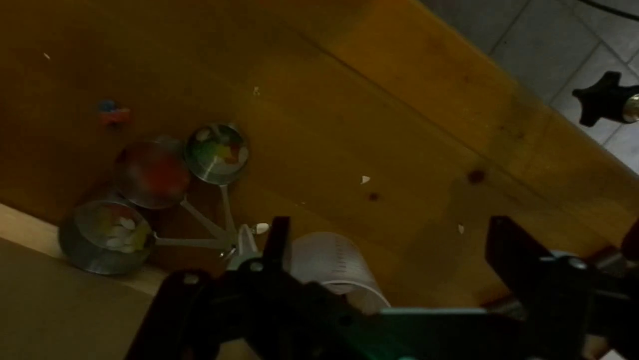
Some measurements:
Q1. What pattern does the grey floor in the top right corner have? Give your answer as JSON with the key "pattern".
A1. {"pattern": "tiles with grout lines"}

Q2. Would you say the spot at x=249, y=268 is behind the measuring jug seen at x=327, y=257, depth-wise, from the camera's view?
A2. Nope

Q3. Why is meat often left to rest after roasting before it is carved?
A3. Resting helps the meat hold on to its juices, so less runs out when it is cut.

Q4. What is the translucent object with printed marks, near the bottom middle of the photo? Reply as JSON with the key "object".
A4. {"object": "plastic measuring cup"}

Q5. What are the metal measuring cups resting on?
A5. A wooden surface

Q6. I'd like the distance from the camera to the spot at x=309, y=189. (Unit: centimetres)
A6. 40.7

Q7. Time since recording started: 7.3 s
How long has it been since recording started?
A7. 7.3 seconds

